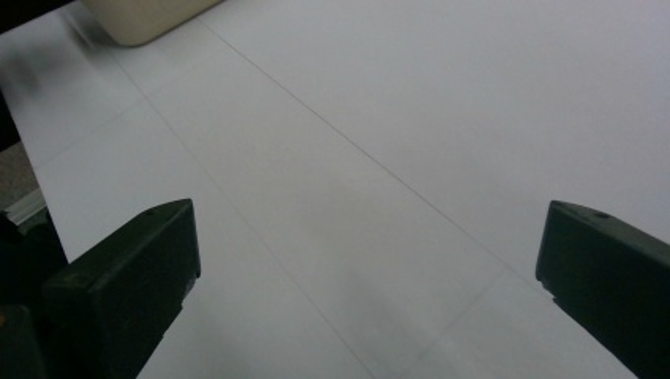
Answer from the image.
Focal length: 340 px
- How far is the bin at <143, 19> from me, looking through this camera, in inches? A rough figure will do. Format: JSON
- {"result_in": 13}
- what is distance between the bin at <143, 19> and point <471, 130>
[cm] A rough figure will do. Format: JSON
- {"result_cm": 32}
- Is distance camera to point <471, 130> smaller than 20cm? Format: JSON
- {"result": false}
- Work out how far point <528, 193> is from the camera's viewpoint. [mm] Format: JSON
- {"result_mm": 208}
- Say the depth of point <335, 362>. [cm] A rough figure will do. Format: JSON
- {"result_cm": 18}
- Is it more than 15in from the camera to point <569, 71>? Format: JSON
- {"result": false}
